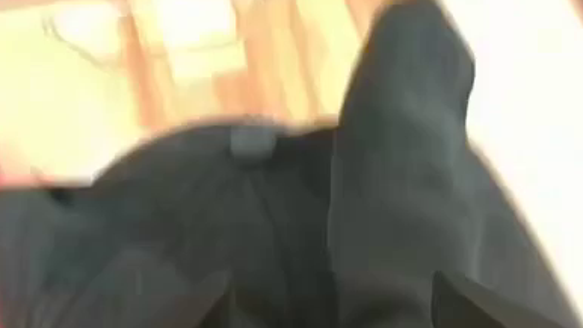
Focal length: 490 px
Seen from the camera, of the surface at (423, 251) and the surface at (482, 123) the further one is the surface at (482, 123).
The distance from the camera to the surface at (407, 263) is 15 cm.
The surface at (367, 88) is at a depth of 16 cm.
